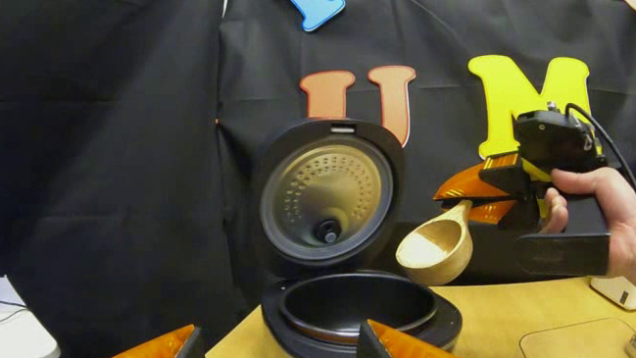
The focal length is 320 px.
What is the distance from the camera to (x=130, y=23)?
674 mm

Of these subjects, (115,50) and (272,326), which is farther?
(115,50)

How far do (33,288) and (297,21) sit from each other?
1.192 metres

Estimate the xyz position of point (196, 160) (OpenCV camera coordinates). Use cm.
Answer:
(-35.3, -6.6, 85.5)

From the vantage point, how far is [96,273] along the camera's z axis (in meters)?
0.640

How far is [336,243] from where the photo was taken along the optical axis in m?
0.437

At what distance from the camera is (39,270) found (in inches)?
20.93

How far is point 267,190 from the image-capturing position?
1.225ft

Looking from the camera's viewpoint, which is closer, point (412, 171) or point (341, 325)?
point (341, 325)

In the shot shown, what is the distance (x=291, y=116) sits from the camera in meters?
0.850

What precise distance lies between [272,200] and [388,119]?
48.2cm

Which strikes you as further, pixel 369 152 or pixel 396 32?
pixel 396 32

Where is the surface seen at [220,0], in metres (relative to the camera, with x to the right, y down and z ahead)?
(-0.330, -0.758, 0.927)

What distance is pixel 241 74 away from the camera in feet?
2.938

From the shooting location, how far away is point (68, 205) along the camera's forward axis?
0.613 m

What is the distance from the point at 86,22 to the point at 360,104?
0.797m

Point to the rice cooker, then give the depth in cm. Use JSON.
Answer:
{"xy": [345, 344], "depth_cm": 26.0}

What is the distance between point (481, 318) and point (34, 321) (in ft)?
2.869
